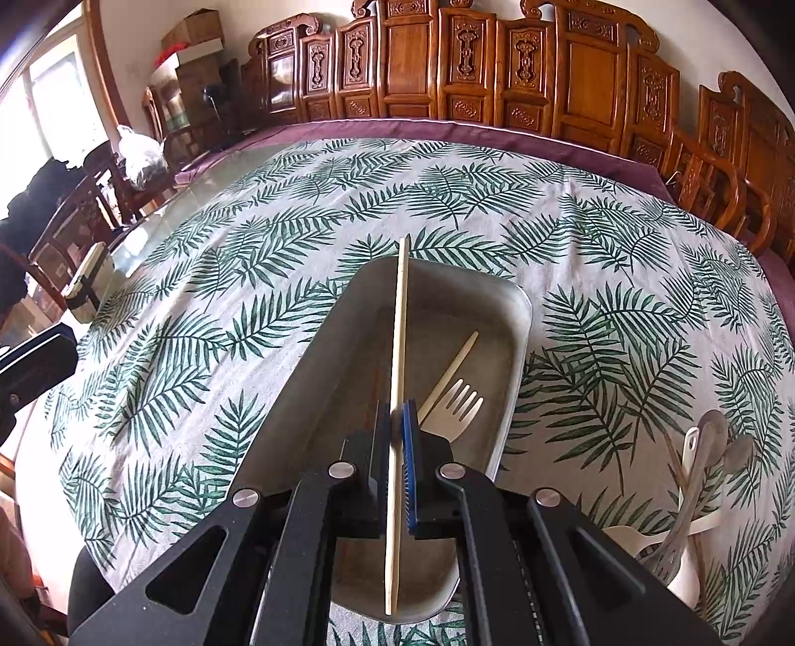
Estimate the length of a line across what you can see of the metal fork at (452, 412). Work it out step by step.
Actual span ≈ 2.5 cm
Edge pixels: (438, 401), (468, 425)
Span in pixels = √((468 − 438)² + (425 − 401)²) = 38 px
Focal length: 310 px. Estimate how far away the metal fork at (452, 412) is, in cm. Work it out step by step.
Depth = focal length × actual span ÷ span in pixels = 310 × 2.5 ÷ 38 = 20.4 cm
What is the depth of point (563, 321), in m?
0.233
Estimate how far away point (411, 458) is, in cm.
8.8
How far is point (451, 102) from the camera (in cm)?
90.9
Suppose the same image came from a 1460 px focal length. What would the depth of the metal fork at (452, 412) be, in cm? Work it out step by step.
Depth = focal length × actual span ÷ span in pixels = 1460 × 2.5 ÷ 38 = 96.1 cm
